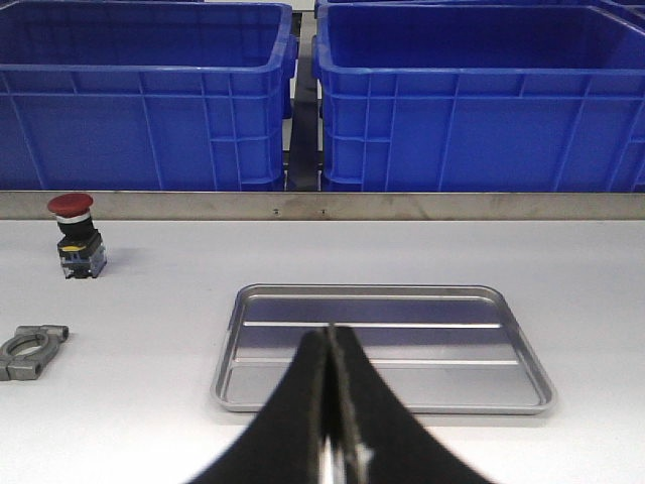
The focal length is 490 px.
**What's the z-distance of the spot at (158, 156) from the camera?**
20.9 inches

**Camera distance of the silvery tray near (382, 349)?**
14.8 inches

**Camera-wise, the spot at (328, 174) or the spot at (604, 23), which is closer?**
the spot at (328, 174)

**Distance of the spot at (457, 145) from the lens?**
20.6 inches

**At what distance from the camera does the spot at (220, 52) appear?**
28.7 inches

